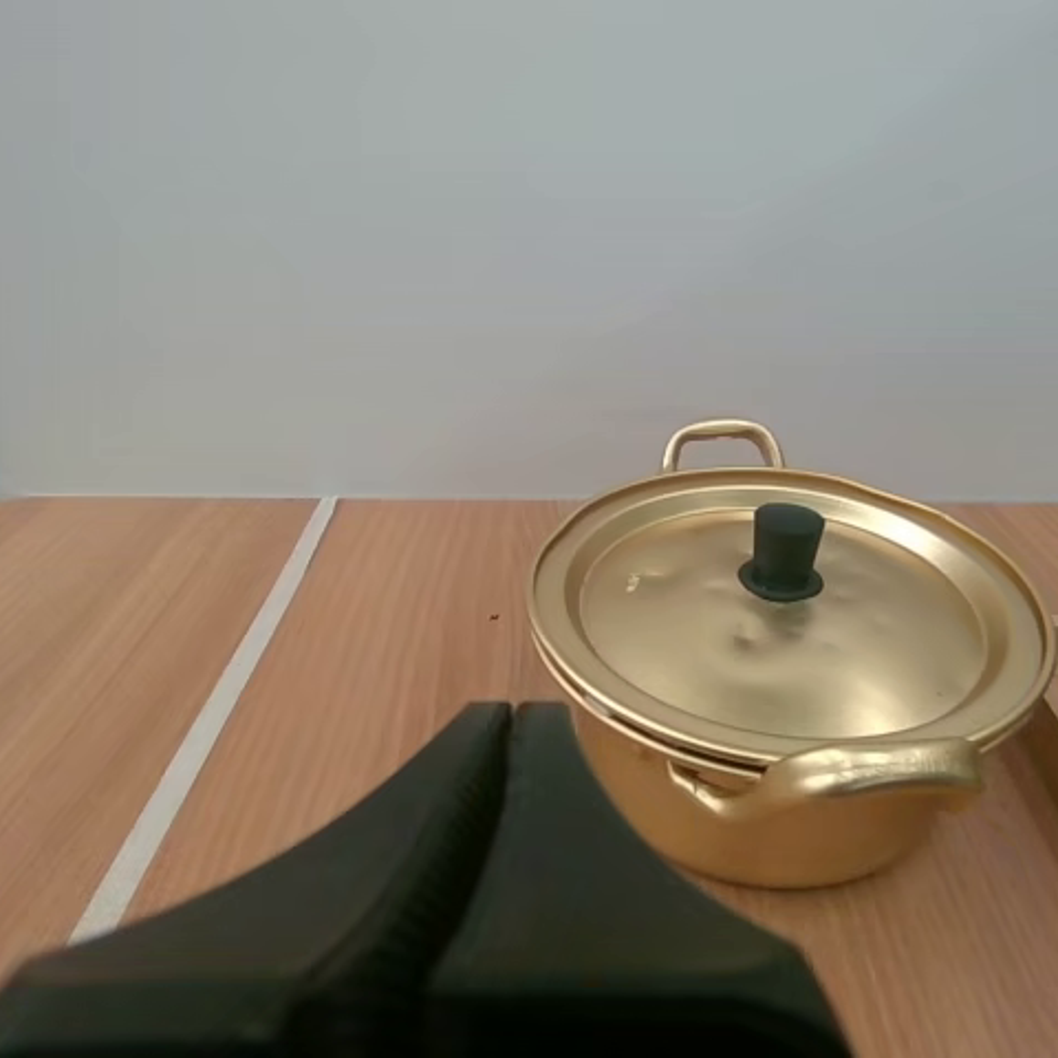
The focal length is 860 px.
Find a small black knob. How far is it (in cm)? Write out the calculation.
Pixel: (781, 574)
Edges: (781, 503), (781, 600)
Size in the image = 600 - 503 = 97 px
True size: about 3.1 cm
Depth = focal length * true size / size in the image = 860 * 3.1 / 97 = 27.5 cm
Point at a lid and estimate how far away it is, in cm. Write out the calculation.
Pixel: (757, 616)
Edges: (570, 515), (1010, 730)
Size in the image = sqrt((1010 - 570)^2 + (730 - 515)^2) = 490 px
True size: about 16.5 cm
Depth = focal length * true size / size in the image = 860 * 16.5 / 490 = 29.0 cm
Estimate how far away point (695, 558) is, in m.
0.298
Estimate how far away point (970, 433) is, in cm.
47.7
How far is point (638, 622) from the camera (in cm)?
27.1
